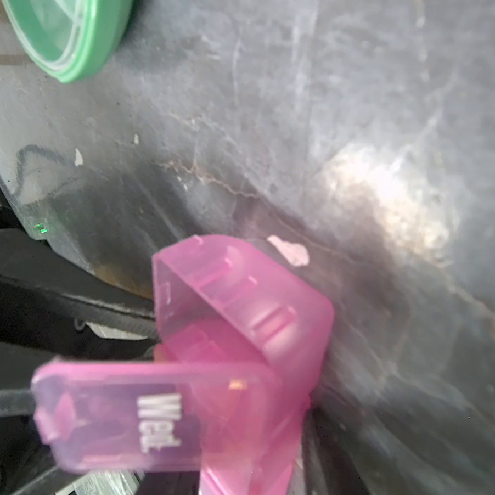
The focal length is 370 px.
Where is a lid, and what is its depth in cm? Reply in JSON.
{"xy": [121, 416], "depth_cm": 7.2}
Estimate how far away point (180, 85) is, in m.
0.093
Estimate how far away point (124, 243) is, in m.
0.151
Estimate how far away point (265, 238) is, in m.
0.088
